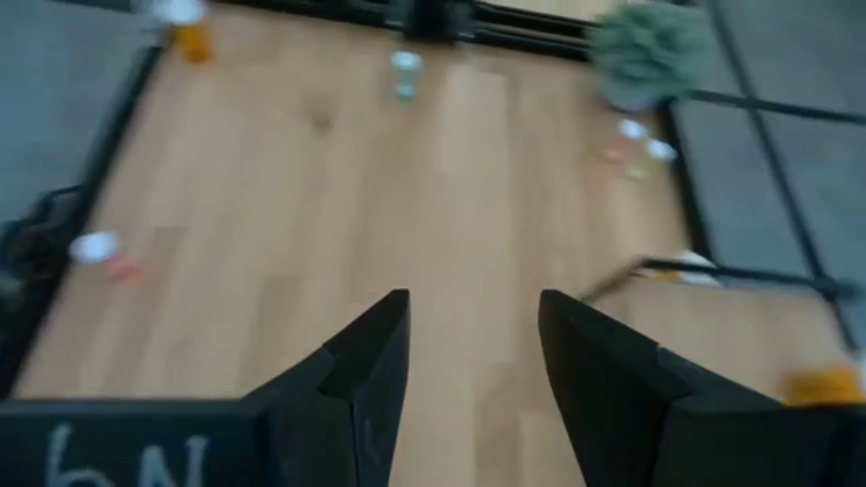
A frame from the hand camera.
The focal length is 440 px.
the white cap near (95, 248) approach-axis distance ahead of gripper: 272 millimeters
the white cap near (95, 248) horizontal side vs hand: left
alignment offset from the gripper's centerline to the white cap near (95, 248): left 318 millimeters, then down 87 millimeters
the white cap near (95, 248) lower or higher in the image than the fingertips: higher
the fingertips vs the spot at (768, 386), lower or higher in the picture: higher
